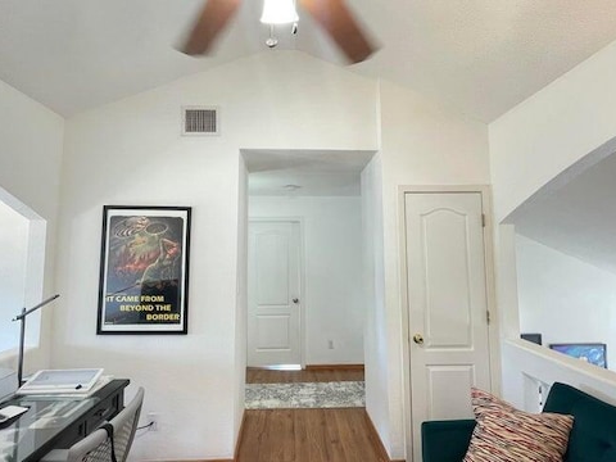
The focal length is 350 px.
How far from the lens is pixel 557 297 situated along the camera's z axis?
438 centimetres

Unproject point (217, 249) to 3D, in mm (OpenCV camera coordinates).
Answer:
(-687, 140, 2649)

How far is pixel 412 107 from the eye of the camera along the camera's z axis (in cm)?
275

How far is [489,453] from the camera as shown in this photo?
1.57m

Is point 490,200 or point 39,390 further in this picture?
point 490,200

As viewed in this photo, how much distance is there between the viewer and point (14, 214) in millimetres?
2842

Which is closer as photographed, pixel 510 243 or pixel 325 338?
pixel 510 243

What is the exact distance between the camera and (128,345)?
99.4 inches

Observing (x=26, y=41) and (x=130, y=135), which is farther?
(x=130, y=135)

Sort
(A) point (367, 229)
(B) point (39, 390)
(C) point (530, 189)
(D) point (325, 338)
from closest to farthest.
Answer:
(B) point (39, 390)
(C) point (530, 189)
(A) point (367, 229)
(D) point (325, 338)

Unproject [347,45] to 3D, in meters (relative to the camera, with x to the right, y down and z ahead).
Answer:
(0.23, -1.12, 2.13)

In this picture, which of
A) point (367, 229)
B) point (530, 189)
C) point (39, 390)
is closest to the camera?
point (39, 390)

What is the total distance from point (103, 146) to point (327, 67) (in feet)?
6.03

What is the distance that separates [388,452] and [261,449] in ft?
3.19

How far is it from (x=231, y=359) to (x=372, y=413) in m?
1.42

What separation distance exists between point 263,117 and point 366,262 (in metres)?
1.57

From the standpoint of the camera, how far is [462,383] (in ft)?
8.43

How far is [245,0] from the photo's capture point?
2.06 meters

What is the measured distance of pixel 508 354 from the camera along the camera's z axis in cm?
249

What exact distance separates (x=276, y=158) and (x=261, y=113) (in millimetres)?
394

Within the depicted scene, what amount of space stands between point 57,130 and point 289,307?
3.42 m

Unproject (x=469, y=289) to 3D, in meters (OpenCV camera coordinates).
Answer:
(1.18, 0.43, 2.62)

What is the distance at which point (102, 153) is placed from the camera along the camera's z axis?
2627 mm
